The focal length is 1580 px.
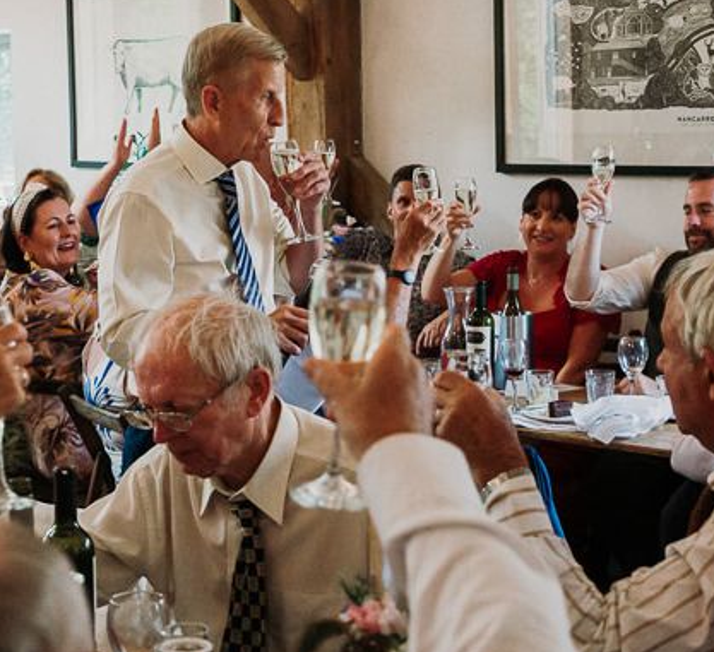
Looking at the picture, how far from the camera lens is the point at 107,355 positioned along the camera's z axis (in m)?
4.08

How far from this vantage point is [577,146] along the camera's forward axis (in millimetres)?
6614

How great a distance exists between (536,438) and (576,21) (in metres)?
2.60

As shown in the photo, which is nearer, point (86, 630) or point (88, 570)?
point (86, 630)

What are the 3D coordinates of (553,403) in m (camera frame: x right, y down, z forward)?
(0.57, 0.22, 4.59)

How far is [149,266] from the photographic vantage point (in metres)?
4.02

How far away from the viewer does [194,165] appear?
4084 millimetres

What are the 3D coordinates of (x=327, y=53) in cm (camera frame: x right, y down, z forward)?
(-13, -124, 724)

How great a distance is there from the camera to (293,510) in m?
2.65

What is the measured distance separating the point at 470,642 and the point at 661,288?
4.45 m

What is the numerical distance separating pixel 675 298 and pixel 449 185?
483cm

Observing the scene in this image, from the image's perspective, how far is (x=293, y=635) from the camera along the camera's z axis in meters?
2.60

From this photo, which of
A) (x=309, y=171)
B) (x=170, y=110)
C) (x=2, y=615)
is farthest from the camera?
(x=170, y=110)

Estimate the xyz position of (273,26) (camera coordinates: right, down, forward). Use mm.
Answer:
(-375, -1338, 7090)

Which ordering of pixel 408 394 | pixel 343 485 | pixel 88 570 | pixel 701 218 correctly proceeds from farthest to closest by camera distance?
pixel 701 218 > pixel 88 570 > pixel 343 485 > pixel 408 394

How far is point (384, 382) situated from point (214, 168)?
284 centimetres

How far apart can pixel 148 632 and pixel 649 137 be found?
4.61m

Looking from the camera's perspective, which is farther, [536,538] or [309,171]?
[309,171]

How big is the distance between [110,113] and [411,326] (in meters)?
3.11

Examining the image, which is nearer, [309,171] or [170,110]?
[309,171]

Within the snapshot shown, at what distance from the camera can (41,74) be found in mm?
8833

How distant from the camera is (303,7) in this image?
7.22 meters

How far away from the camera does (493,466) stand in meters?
2.09
